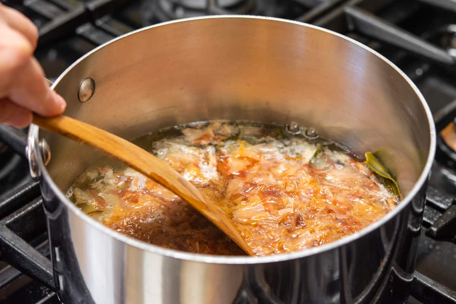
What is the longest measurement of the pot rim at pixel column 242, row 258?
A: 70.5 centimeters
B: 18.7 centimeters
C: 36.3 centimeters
B
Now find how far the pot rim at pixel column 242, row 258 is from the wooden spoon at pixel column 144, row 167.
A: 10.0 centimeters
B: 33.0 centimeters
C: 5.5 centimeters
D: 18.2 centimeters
A
